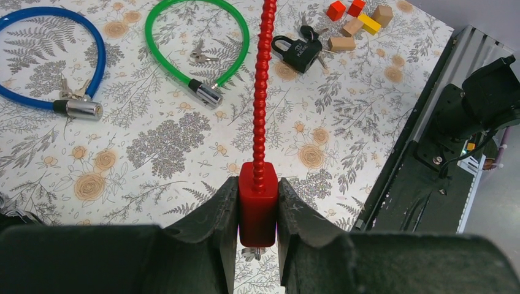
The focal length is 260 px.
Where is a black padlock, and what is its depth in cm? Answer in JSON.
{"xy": [300, 55], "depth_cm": 47.1}
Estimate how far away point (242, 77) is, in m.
0.466
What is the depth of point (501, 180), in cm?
45.8
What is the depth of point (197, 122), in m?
0.419
